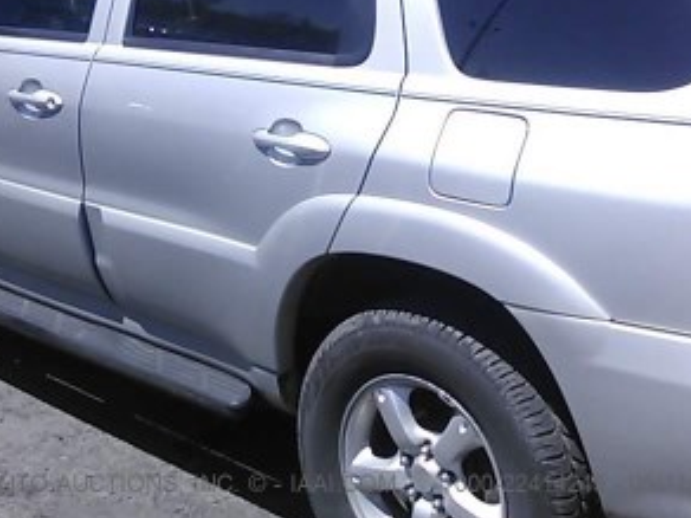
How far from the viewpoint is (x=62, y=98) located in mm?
3902

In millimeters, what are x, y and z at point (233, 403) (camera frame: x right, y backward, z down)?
(-297, -3570, 384)

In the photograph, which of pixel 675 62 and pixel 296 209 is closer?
pixel 675 62

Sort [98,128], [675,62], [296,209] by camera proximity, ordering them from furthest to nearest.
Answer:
[98,128]
[296,209]
[675,62]

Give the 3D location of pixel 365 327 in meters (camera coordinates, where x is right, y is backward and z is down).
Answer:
(0.05, -3.14, 0.16)

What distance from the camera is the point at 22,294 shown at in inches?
172

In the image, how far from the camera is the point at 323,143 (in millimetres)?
3137

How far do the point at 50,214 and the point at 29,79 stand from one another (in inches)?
16.2

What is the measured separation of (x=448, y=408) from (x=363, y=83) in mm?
801

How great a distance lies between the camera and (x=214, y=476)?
4113 millimetres

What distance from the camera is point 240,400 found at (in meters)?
3.57

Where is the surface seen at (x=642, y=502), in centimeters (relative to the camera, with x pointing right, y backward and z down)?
(62, -273, 51)

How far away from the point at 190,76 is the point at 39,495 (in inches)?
53.4

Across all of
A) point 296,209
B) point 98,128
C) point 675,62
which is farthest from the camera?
point 98,128

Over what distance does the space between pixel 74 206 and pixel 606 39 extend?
1833mm

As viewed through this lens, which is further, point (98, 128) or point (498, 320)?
point (98, 128)

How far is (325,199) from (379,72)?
0.33m

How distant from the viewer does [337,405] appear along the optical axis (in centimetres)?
329

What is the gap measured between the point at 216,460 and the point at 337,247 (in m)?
1.36

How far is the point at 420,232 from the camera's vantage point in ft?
9.55

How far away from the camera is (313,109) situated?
3188 mm

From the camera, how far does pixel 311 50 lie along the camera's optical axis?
327cm

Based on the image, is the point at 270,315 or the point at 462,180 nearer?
the point at 462,180
